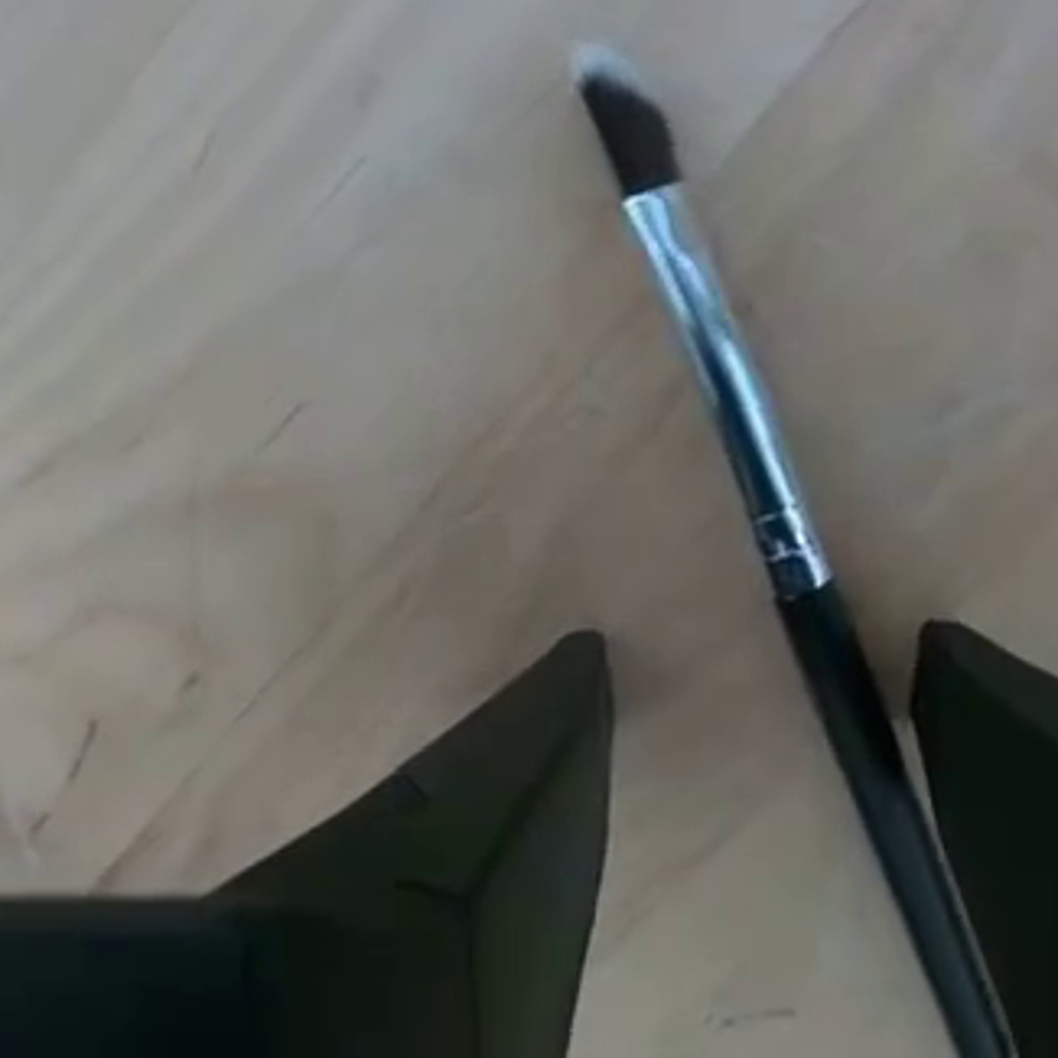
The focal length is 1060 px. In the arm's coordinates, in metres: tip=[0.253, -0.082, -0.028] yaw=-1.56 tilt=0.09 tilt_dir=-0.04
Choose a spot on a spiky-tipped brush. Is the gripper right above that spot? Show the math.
Spiky-tipped brush: pixel (629, 118)
Spot straight below the gripper: (754, 665)
Error right in the picture: about -0.012 m
Error up in the picture: about 0.053 m
Picture right, in the arm's axes = (cos(yaw), sin(yaw)) = (cos(-1.56), sin(-1.56)) = (0.011, -1.000)
Picture up, in the arm's axes = (-sin(yaw), cos(yaw)) = (1.000, 0.011)
Move = error right * picture right + error up * picture up = -0.012 * (0.011, -1.000) + 0.053 * (1.000, 0.011) = (0.053, 0.013) m
New position = tip + move = (0.253, -0.082) + (0.053, 0.013) = (0.306, -0.069) m
Distance to move = sqrt(0.053^2 + 0.013^2) = 0.055 m
Lined up (within 0.02 m)? 0.055 >= 0.02, so no
